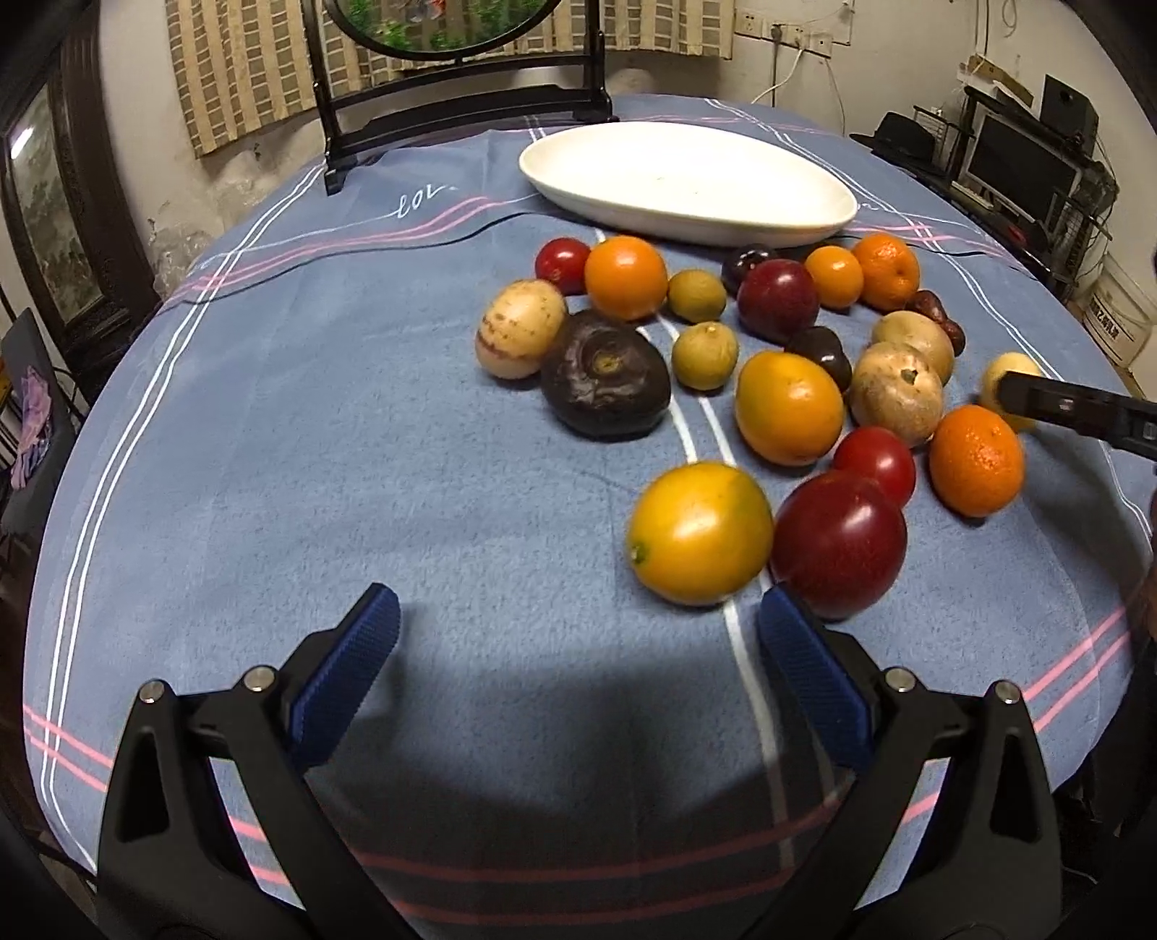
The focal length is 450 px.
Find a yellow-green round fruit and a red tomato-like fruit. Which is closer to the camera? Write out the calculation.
Yellow-green round fruit: pixel (705, 353), depth ≈ 15.7 cm
Red tomato-like fruit: pixel (877, 455), depth ≈ 11.9 cm
Comparison: 11.9 < 15.7
Closer: red tomato-like fruit
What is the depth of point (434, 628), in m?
0.12
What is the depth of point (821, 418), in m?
0.13
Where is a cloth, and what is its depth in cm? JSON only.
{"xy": [568, 755], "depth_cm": 9.4}
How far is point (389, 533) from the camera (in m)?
0.14
